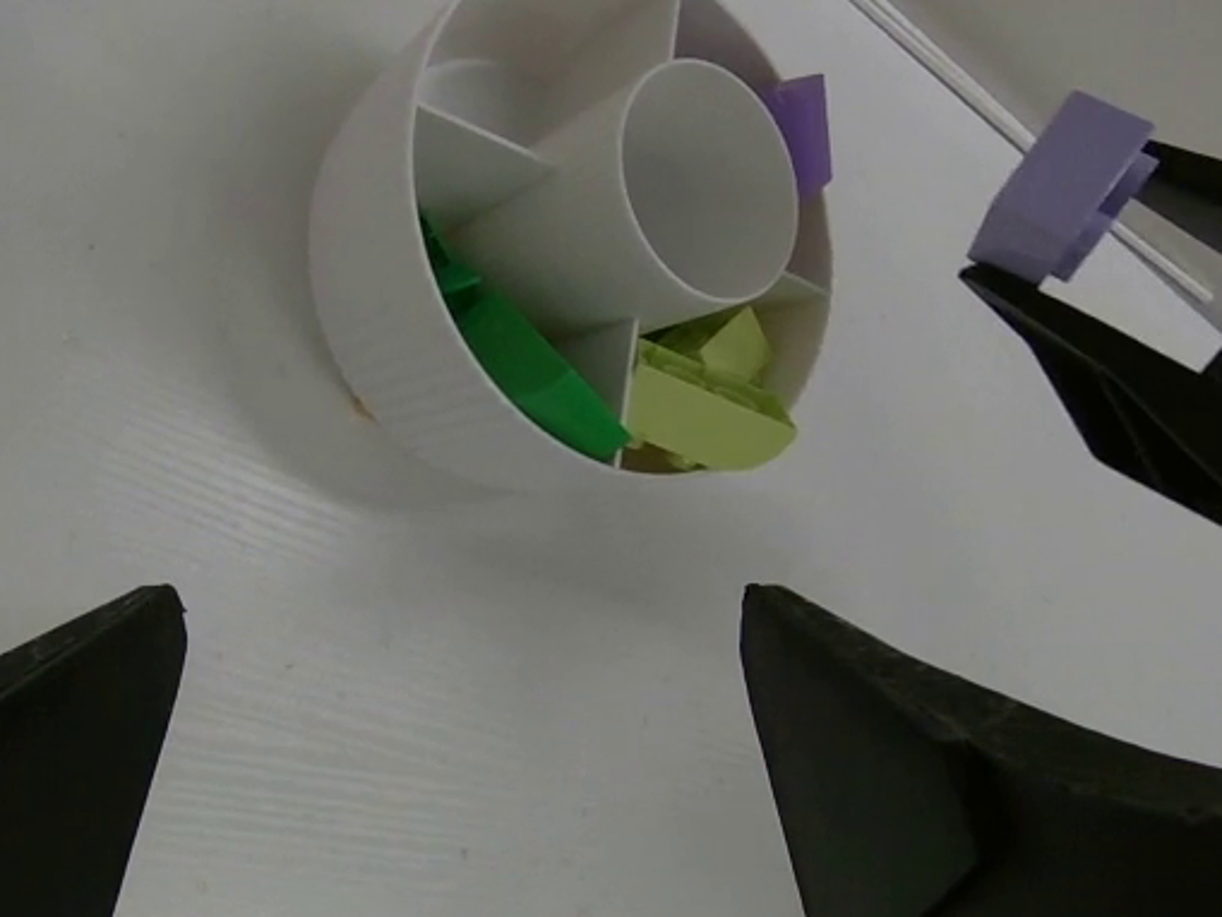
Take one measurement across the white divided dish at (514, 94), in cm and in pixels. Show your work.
Physical span ≈ 13.6 cm
Edge pixels: (327, 335), (774, 123)
Apparent span = √((774 − 327)² + (335 − 123)²) = 495 px
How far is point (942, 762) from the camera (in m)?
0.084
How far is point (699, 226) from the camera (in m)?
0.270
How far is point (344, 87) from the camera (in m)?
0.314
